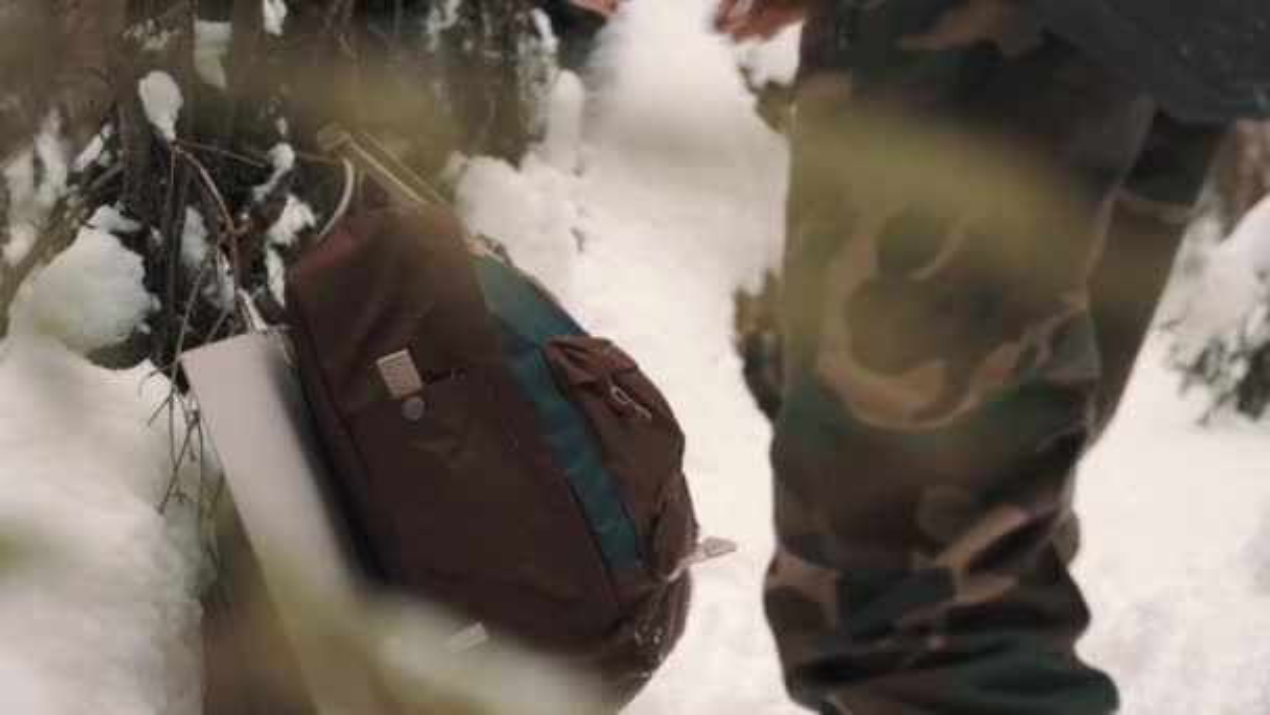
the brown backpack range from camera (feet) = 4.6
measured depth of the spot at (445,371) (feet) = 4.6
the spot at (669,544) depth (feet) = 4.8
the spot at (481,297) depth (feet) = 4.7
